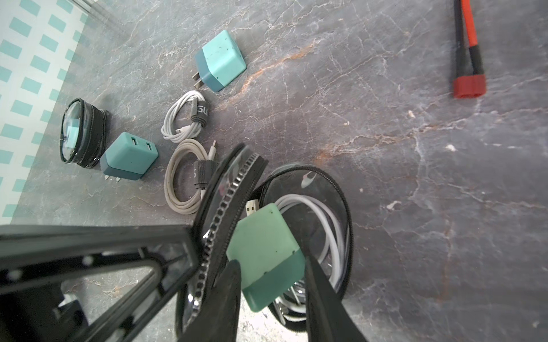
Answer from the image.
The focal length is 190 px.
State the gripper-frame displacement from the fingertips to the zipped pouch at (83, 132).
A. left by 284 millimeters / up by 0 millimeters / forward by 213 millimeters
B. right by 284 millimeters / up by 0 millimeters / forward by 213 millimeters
A. left by 284 millimeters / up by 0 millimeters / forward by 213 millimeters
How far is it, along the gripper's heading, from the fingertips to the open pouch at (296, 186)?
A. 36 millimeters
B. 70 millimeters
B. 70 millimeters
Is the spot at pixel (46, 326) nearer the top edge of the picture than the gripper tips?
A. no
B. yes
A. no
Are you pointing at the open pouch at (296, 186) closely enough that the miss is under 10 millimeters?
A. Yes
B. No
B. No
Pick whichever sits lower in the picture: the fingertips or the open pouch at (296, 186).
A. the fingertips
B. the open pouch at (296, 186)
A. the fingertips
